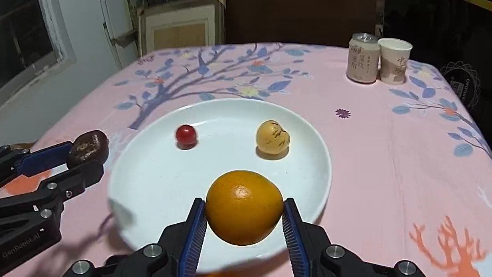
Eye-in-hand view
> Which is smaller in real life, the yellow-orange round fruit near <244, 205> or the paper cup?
yellow-orange round fruit
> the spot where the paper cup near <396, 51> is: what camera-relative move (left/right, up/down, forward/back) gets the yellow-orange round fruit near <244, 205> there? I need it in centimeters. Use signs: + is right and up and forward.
28.9, 20.3, 28.2
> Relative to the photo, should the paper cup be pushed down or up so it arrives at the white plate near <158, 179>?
down
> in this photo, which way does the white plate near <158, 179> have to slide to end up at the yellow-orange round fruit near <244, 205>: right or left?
right
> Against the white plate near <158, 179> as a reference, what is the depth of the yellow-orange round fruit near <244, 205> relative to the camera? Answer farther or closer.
closer
